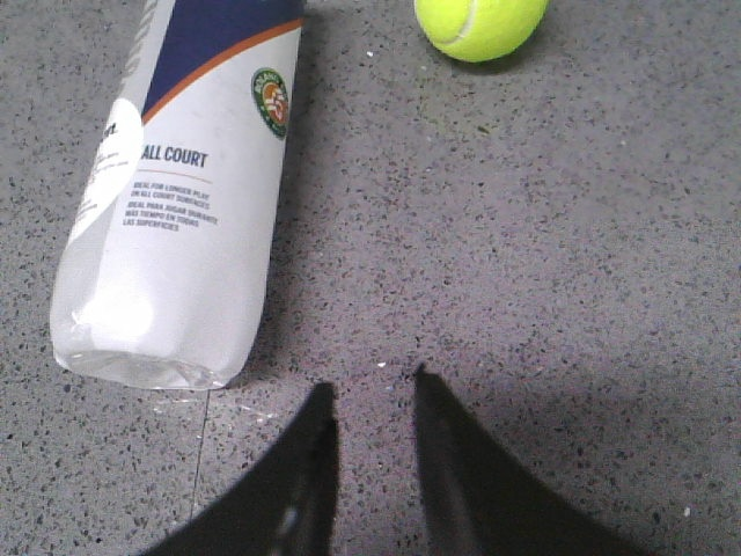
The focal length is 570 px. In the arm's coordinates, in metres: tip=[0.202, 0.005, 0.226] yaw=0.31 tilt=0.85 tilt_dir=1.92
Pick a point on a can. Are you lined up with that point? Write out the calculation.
Can: pixel (185, 197)
Going straight down, the gripper lands at: (394, 493)
Offset right in the image ≈ -0.070 m
Offset up in the image ≈ 0.091 m
Image right, in the arm's axes = (cos(yaw), sin(yaw)) = (cos(0.31), sin(0.31)) = (0.952, 0.305)
Image up, in the arm's axes = (-sin(yaw), cos(yaw)) = (-0.305, 0.952)
Move = offset right × image right + offset up × image up = -0.070 × (0.952, 0.305) + 0.091 × (-0.305, 0.952) = (-0.094, 0.065) m
Goal = tip + move = (0.202, 0.005) + (-0.094, 0.065) = (0.108, 0.070) m
Length of the move = √((-0.094)² + 0.065²) = 0.114 m
Lined up (within 0.02 m)? 0.114 ≥ 0.02, so no
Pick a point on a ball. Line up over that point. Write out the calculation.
Ball: pixel (482, 27)
Going straight down, the gripper lands at: (394, 493)
Offset right in the image ≈ 0.049 m
Offset up in the image ≈ 0.204 m
Image right, in the arm's axes = (cos(yaw), sin(yaw)) = (cos(0.31), sin(0.31)) = (0.952, 0.305)
Image up, in the arm's axes = (-sin(yaw), cos(yaw)) = (-0.305, 0.952)
Move = offset right × image right + offset up × image up = 0.049 × (0.952, 0.305) + 0.204 × (-0.305, 0.952) = (-0.016, 0.209) m
Goal = tip + move = (0.202, 0.005) + (-0.016, 0.209) = (0.186, 0.214) m
Length of the move = √((-0.016)² + 0.209²) = 0.210 m
Already lined up (within 0.02 m)? 0.210 ≥ 0.02, so no
